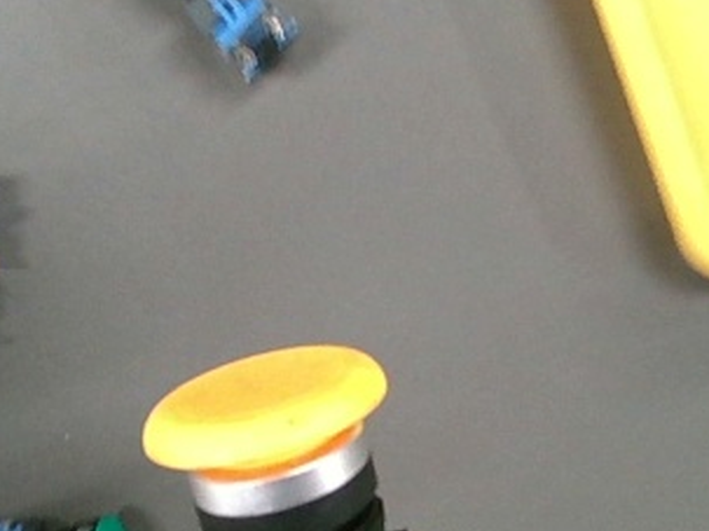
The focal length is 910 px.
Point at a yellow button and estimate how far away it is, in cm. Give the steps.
Position in the image: (263, 412)
Edges: (143, 442), (385, 381)
Apparent size = √((385 − 143)² + (442 − 381)²) = 250 px
True size ≈ 3.9 cm
Distance = focal length × true size / apparent size = 910 × 3.9 / 250 = 14.2 cm
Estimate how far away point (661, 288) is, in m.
0.439
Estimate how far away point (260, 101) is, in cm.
40.2
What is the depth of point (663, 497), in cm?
47.0
